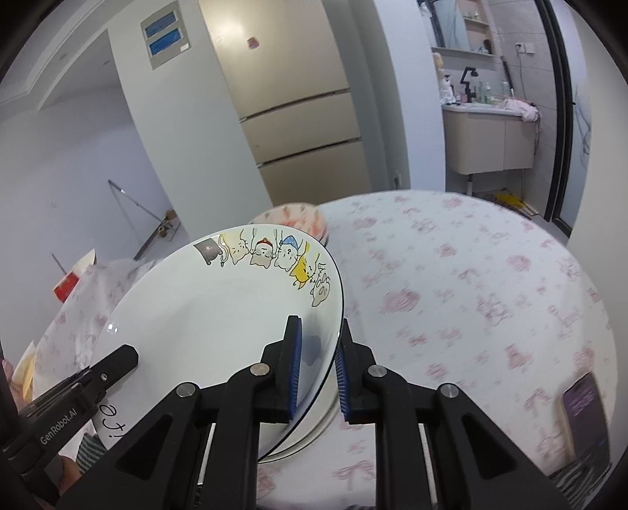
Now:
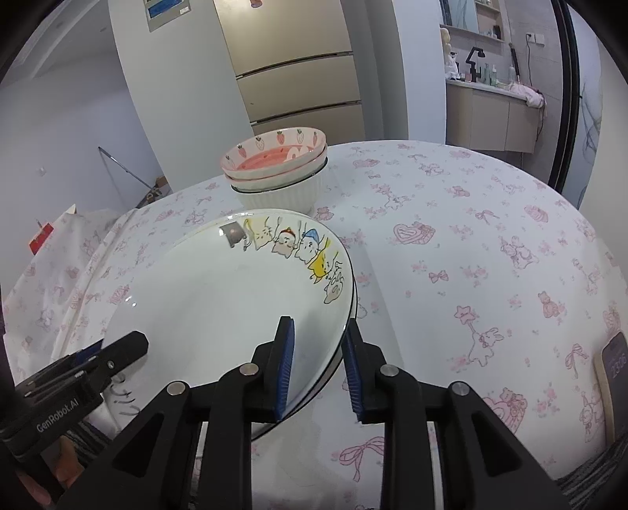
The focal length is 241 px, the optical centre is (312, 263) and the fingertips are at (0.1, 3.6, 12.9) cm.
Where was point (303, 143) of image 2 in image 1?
[306, 218]
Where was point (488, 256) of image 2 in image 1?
[464, 317]
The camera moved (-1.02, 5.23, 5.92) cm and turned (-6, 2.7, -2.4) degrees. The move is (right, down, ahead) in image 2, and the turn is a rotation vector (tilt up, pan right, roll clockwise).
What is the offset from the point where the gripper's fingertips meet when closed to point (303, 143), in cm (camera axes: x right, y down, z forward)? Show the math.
In image 1: (306, 218)
Lens distortion: too large to triangulate
Estimated depth ≈ 28.5 cm
Right of the camera ≈ -1.3 cm
Down from the camera ≈ -15.5 cm
Offset = (right, down, depth) - fingertips = (-1.3, -15.5, 28.5) - (0.1, 3.6, 12.9) = (-1.4, -19.1, 15.6) cm
Is that point where the fingertips would close? no
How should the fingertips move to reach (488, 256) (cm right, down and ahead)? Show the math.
In image 1: (464, 317)
Lens distortion: too large to triangulate
Estimated depth ≈ 19.3 cm
Right of the camera ≈ 17.4 cm
Down from the camera ≈ -0.7 cm
Offset = (right, down, depth) - fingertips = (17.4, -0.7, 19.3) - (0.1, 3.6, 12.9) = (17.3, -4.3, 6.4) cm
Is that point where the fingertips would close? no
